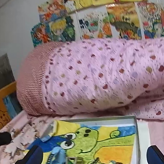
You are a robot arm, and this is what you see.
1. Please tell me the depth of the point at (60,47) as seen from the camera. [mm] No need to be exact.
The camera is 714 millimetres from the point at (60,47).
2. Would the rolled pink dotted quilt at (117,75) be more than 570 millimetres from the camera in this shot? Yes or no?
No
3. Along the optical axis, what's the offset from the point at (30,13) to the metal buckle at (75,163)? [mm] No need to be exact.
Estimated -933 millimetres.
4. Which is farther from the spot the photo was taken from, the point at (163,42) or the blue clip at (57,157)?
The point at (163,42) lies farther out.
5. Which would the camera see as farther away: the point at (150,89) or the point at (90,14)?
The point at (90,14) is the more distant one.
